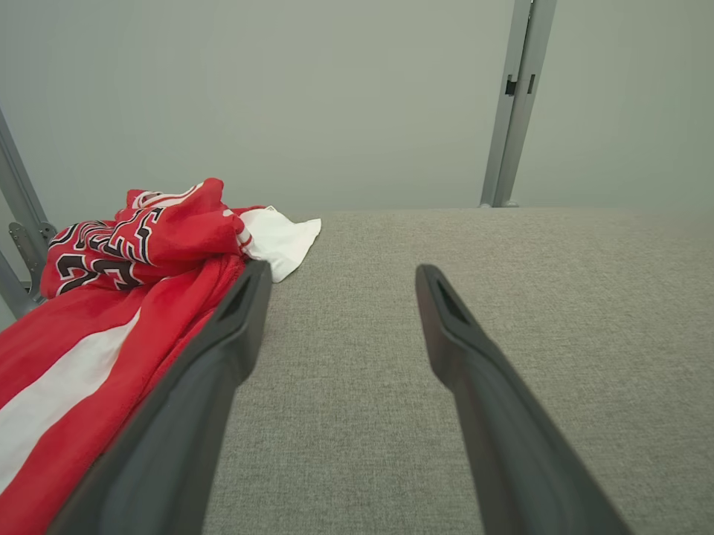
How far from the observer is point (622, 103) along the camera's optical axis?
2.293 ft

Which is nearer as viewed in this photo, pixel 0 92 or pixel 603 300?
pixel 603 300

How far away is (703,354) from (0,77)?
0.89 m

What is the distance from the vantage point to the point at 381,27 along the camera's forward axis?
56.2 centimetres

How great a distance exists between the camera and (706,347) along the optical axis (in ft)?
0.84

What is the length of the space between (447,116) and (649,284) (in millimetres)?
466

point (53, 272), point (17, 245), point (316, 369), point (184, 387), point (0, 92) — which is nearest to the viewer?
point (184, 387)

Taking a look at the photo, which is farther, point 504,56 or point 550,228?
point 504,56

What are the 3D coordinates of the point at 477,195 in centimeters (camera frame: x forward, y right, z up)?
(78.0, 25.4, 15.2)

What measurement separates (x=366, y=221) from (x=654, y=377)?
0.959 feet

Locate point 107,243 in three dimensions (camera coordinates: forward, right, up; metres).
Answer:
(0.273, -0.199, 0.019)

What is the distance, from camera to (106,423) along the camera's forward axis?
177mm

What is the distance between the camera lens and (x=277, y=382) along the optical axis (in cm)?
23.4

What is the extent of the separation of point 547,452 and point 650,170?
95.8cm

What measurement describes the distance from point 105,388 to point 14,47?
0.60 m

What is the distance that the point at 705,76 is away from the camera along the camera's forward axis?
675 millimetres

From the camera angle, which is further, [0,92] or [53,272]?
[0,92]

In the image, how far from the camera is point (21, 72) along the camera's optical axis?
485 millimetres

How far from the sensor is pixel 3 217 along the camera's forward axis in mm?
600

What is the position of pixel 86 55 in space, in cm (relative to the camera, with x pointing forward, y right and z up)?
(49.1, -40.6, 32.0)

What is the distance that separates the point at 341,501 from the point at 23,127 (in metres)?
0.73

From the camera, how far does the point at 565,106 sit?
0.70 m

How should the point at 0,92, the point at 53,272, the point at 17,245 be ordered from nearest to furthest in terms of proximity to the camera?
the point at 53,272 < the point at 0,92 < the point at 17,245
